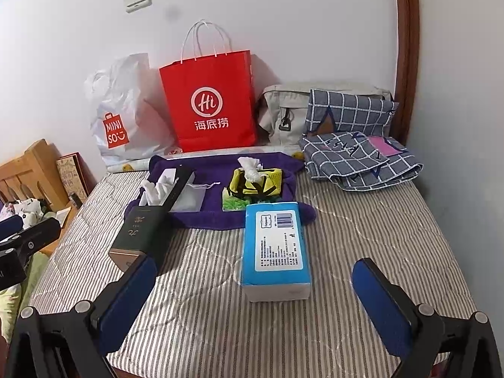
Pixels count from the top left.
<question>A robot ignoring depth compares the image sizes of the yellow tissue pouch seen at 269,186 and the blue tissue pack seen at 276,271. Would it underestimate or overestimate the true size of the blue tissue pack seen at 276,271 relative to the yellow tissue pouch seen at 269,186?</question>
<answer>Overestimate</answer>
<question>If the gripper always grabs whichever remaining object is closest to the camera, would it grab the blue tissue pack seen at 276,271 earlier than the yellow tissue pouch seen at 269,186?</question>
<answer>Yes</answer>
